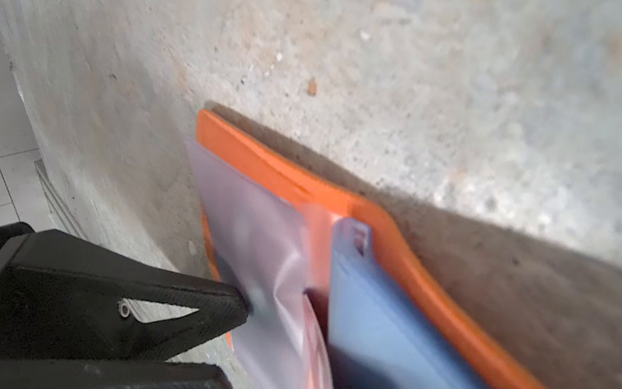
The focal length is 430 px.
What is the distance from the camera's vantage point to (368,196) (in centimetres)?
8.9

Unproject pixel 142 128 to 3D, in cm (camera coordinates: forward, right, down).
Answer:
(19.3, -7.5, -2.7)

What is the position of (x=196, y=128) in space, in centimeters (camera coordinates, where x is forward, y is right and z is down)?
(14.4, -3.8, -2.0)

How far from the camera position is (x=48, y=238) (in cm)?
15.3

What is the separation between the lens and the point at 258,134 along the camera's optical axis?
0.117 m

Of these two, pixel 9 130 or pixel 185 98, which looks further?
pixel 9 130

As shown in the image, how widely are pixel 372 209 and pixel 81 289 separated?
11.2 centimetres

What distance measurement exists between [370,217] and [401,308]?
18mm

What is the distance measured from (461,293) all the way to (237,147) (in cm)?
7.3

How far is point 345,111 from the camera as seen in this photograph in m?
0.088

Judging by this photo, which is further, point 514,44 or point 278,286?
point 278,286

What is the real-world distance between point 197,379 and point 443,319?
7.8cm

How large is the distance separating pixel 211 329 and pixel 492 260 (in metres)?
0.114

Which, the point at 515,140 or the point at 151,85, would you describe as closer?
the point at 515,140

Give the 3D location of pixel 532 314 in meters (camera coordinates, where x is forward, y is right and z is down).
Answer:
(0.067, 0.036, 0.018)

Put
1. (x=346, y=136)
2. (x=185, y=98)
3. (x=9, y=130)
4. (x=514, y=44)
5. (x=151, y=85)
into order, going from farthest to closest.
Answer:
(x=9, y=130) > (x=151, y=85) > (x=185, y=98) > (x=346, y=136) > (x=514, y=44)

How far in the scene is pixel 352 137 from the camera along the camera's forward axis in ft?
0.290

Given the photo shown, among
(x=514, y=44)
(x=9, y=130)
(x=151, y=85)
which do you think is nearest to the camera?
(x=514, y=44)

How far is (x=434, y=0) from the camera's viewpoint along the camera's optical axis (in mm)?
66

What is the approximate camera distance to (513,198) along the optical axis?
0.064 metres

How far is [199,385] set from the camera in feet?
0.395

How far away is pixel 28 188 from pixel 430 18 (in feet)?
2.154

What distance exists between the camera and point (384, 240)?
8.4 centimetres
